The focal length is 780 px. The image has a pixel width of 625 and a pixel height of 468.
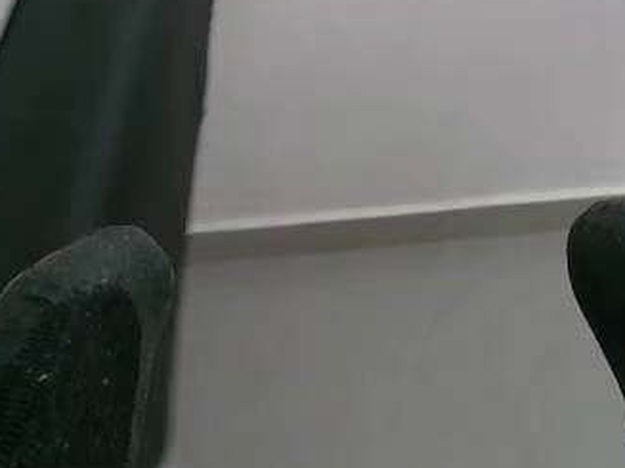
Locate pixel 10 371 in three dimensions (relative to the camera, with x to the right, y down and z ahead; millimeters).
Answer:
(-26, 12, 68)

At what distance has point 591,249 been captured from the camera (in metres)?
0.095

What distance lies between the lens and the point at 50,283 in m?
0.078

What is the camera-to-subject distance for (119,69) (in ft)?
1.246

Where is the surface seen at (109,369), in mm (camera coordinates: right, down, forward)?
(-20, 14, 81)

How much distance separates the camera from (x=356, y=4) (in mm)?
884

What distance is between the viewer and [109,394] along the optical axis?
3.19 inches

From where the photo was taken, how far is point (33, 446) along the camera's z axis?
66 mm

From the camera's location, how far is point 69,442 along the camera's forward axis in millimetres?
71

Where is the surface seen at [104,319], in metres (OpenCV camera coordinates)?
(-0.021, 0.008, 0.079)

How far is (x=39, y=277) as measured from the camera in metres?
0.080

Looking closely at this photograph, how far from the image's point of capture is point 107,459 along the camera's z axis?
0.266ft
